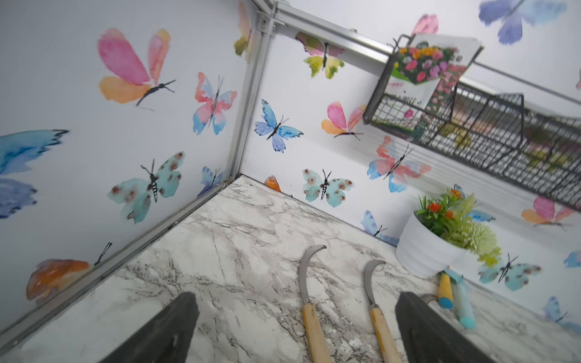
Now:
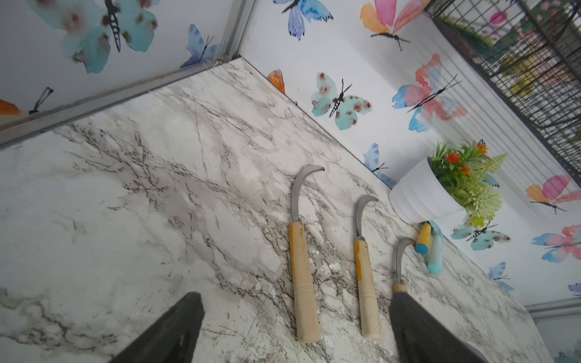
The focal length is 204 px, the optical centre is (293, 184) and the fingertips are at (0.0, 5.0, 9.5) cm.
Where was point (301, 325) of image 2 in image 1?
out of view
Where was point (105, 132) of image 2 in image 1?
[148, 265]
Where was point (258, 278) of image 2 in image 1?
out of view
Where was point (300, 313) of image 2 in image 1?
out of view
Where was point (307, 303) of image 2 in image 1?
out of view
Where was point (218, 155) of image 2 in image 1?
[232, 260]
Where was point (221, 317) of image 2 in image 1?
out of view
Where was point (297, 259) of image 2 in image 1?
[313, 342]
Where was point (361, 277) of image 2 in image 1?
[383, 348]
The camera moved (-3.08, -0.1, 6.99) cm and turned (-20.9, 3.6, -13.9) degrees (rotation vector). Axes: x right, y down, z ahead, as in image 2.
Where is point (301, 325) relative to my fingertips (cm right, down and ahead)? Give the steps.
Same point in image 1: out of view, so can't triangulate
Estimated depth ≈ 21.2 cm
Right of the camera ≈ 0.9 cm
Down from the camera ≈ 13.7 cm
Offset = (right, down, depth) − fingertips = (0.9, 13.7, 21.2) − (0.0, 5.0, 9.5) = (0.9, 8.7, 11.7) cm
Would the fingertips close on that exact spot? no
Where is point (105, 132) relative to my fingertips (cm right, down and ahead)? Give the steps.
Same point in image 1: (148, 265)
Lens distortion: small
Corrected for the turn = (148, 265) rotated by (20.9, -3.6, 13.9) degrees = (128, 151)
Parallax in x = 128 − 105 = 23 px
Pixels from centre = 128 − 293 = -165 px
Depth = (focal length × move right − pixels from centre × move ahead) / parallax = (204 × (-3.08) − (-165) × 6.99) / 23 = (-628.32 − (-1153.35)) / 23 = 525.03 / 23 = 22.8 cm
Right of the camera ≈ -21.1 cm
Down from the camera ≈ -5.5 cm
Offset = (right, down, depth) − fingertips = (-21.1, -5.5, 22.8) − (0.0, 5.0, 9.5) = (-21.1, -10.5, 13.3) cm
Would the fingertips close on that exact spot? no
